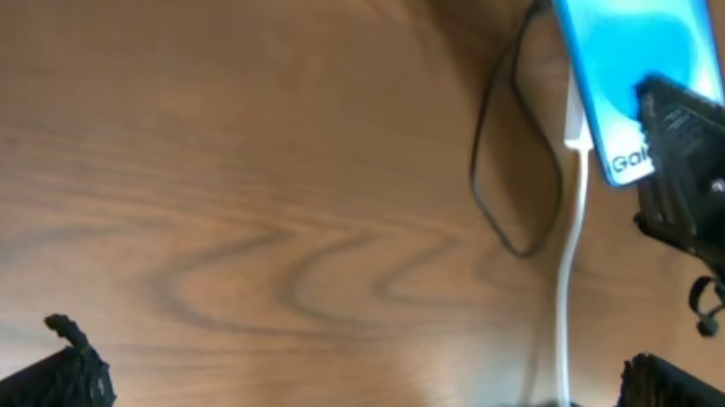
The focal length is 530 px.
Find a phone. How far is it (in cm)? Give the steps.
Position in the image: (627, 22)
Edges: (568, 45), (708, 5)
Apparent span = sqrt((708 - 568)^2 + (45 - 5)^2) = 146 px
Physical span ≈ 7.7 cm
Distance from the camera = focal length * physical span / apparent span = 530 * 7.7 / 146 = 28.0 cm
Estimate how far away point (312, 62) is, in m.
0.399
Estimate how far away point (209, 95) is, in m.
0.348
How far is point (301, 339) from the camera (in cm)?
40.8
